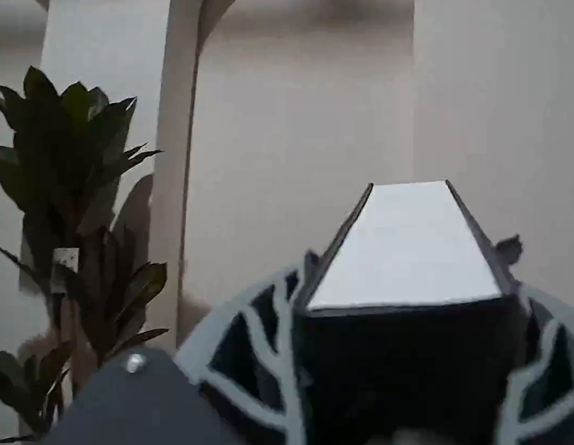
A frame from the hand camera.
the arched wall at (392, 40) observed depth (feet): 5.3
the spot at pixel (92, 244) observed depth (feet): 5.4
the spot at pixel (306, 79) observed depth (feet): 5.7
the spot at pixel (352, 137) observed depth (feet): 5.5
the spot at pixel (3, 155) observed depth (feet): 5.3
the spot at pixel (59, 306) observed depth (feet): 5.4
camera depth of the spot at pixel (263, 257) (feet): 5.8
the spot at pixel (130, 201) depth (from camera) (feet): 5.6
